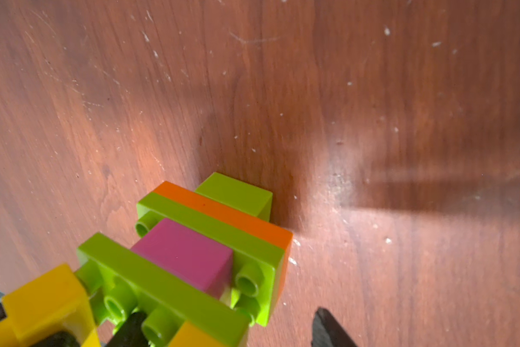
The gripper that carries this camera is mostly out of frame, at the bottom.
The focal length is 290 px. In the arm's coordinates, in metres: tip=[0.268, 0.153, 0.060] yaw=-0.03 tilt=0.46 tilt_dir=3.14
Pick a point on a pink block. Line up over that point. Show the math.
Pink block: pixel (176, 248)
Spot straight below the gripper: (250, 297)
Offset right in the picture ≈ -0.025 m
Offset up in the picture ≈ 0.018 m
Picture right, in the arm's axes = (cos(yaw), sin(yaw)) = (cos(-0.03), sin(-0.03)) = (1.000, -0.030)
Picture up, in the arm's axes = (-sin(yaw), cos(yaw)) = (0.030, 1.000)
Move = offset right × picture right + offset up × picture up = -0.025 × (1.000, -0.030) + 0.018 × (0.030, 1.000) = (-0.024, 0.019) m
New position = tip + move = (0.268, 0.153) + (-0.024, 0.019) = (0.244, 0.172) m
Length of the move = √((-0.024)² + 0.019²) = 0.031 m
Lined up before moving (within 0.02 m)? 0.031 ≥ 0.02, so no
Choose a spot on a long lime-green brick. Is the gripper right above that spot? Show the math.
Long lime-green brick: pixel (159, 289)
Spot straight below the gripper: (250, 297)
Offset right in the picture ≈ -0.019 m
Offset up in the picture ≈ 0.018 m
Picture right, in the arm's axes = (cos(yaw), sin(yaw)) = (cos(-0.03), sin(-0.03)) = (1.000, -0.030)
Picture up, in the arm's axes = (-sin(yaw), cos(yaw)) = (0.030, 1.000)
Move = offset right × picture right + offset up × picture up = -0.019 × (1.000, -0.030) + 0.018 × (0.030, 1.000) = (-0.018, 0.019) m
New position = tip + move = (0.268, 0.153) + (-0.018, 0.019) = (0.250, 0.172) m
Length of the move = √((-0.018)² + 0.019²) = 0.026 m
Lined up (within 0.02 m)? 0.026 ≥ 0.02, so no
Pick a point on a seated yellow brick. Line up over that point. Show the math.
Seated yellow brick: pixel (46, 306)
Spot straight below the gripper: (250, 297)
Offset right in the picture ≈ -0.048 m
Offset up in the picture ≈ 0.014 m, after correcting for the viewing angle (in raw pixels, the point is below the landing spot)
Picture right, in the arm's axes = (cos(yaw), sin(yaw)) = (cos(-0.03), sin(-0.03)) = (1.000, -0.030)
Picture up, in the arm's axes = (-sin(yaw), cos(yaw)) = (0.030, 1.000)
Move = offset right × picture right + offset up × picture up = -0.048 × (1.000, -0.030) + 0.014 × (0.030, 1.000) = (-0.048, 0.015) m
New position = tip + move = (0.268, 0.153) + (-0.048, 0.015) = (0.220, 0.168) m
Length of the move = √((-0.048)² + 0.015²) = 0.050 m
Lined up before moving (within 0.02 m)? 0.050 ≥ 0.02, so no
